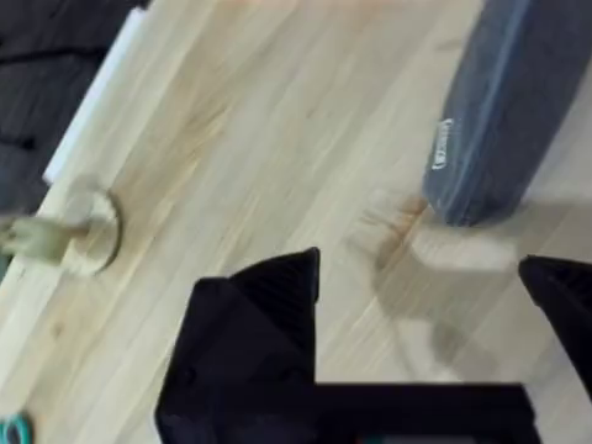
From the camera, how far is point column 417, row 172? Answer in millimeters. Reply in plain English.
The range from the camera to point column 417, row 172 is 384 mm.
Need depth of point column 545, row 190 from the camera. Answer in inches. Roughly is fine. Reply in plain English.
Seen from the camera, point column 545, row 190 lies at a depth of 13 in.
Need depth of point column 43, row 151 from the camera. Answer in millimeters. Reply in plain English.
Along the camera's viewing axis, point column 43, row 151 is 1926 mm out.
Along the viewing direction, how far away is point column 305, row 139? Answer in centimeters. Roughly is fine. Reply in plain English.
The estimated depth of point column 305, row 139 from the camera is 43 cm.
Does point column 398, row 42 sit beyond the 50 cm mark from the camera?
no
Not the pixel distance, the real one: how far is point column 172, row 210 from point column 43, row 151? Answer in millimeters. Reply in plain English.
The straight-line distance between point column 172, row 210 and point column 43, row 151 is 1713 mm.
